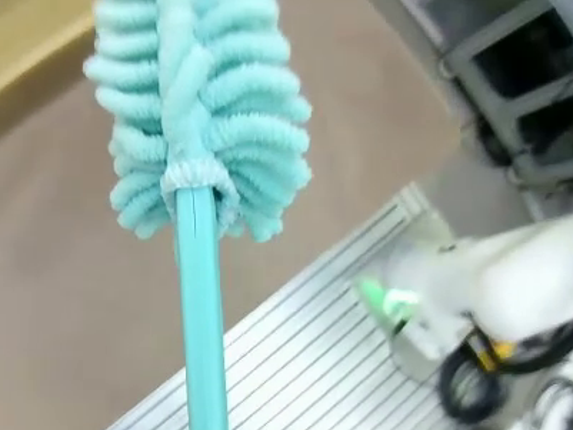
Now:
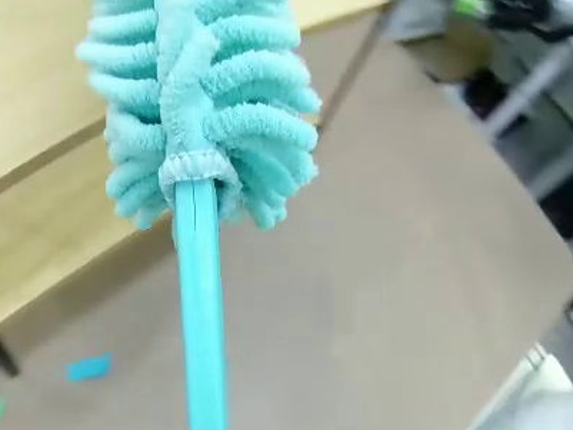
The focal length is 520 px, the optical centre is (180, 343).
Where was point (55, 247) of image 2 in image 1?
out of view
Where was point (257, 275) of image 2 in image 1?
[107, 130]
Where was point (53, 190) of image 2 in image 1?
out of view
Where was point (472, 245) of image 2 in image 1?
[332, 99]
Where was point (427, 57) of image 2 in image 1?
out of view
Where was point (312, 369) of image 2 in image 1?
hidden
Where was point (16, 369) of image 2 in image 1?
out of view
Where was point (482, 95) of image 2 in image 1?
out of view
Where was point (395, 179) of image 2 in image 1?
hidden
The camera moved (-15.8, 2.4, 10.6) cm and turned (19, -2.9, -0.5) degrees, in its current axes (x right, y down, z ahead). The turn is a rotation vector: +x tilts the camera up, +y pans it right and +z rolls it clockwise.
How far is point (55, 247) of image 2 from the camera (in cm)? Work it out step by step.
In image 1: out of view, so can't triangulate
Depth by eye ≈ 43.6 cm
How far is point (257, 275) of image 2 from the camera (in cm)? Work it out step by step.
In image 1: (107, 130)
Lens distortion: too large to triangulate
Depth by eye ≈ 62.3 cm
